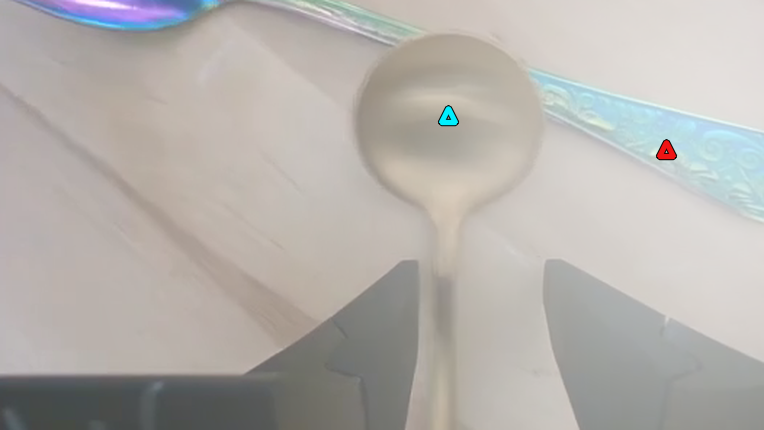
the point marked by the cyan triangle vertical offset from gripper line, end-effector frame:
up: 37 millimetres
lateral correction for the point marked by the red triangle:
right
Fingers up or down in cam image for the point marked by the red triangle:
up
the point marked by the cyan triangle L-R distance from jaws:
left: 10 millimetres
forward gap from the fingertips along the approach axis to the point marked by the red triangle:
6 millimetres
